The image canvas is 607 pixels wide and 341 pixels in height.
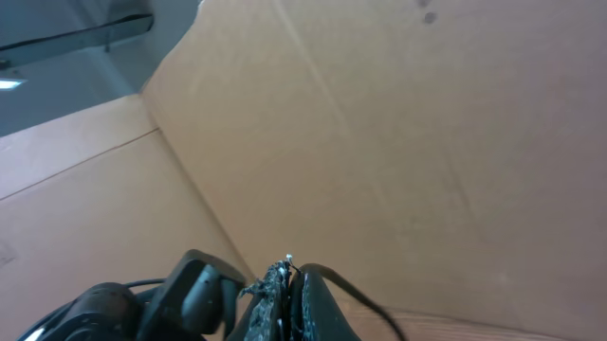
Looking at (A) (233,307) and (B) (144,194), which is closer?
(A) (233,307)

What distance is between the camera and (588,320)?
0.43m

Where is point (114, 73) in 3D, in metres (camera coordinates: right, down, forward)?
(-2.449, -1.259, 4.000)

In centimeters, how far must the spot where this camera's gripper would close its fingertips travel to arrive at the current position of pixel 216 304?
23.2

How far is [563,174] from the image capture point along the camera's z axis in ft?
1.18

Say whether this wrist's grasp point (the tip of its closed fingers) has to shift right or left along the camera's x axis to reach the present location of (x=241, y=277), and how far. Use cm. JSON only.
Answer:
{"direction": "left", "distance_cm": 6.2}

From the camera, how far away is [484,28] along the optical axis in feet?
1.10

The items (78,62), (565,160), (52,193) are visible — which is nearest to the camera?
(565,160)

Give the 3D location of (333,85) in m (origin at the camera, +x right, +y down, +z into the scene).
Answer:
(0.052, -0.135, 0.498)

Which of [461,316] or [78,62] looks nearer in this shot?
[461,316]

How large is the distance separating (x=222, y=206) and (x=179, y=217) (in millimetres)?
210

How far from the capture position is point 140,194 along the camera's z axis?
1.05 m

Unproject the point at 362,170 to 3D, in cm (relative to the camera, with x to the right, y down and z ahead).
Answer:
(11.0, 0.3, 55.2)

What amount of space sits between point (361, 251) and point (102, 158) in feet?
2.88

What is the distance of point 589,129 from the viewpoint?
323mm

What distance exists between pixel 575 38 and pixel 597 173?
15.3 centimetres

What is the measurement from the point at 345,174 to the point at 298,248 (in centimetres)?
33.1

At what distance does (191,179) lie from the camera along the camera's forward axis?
1160 millimetres

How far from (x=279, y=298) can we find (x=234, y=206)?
906 mm

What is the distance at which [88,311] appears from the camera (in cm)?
26.8

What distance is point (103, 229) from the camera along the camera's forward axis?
3.134ft

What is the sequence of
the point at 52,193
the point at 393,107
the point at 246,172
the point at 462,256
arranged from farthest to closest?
the point at 52,193
the point at 246,172
the point at 462,256
the point at 393,107

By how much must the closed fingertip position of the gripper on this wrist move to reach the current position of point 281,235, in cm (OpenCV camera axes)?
(-5.5, 14.8, 75.8)

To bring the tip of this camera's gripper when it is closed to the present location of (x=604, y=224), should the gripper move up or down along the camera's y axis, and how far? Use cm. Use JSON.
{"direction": "down", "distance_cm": 3.1}

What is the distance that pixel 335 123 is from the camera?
1.756 ft

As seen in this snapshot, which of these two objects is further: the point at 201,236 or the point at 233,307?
the point at 201,236

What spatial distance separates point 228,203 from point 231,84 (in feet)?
1.41
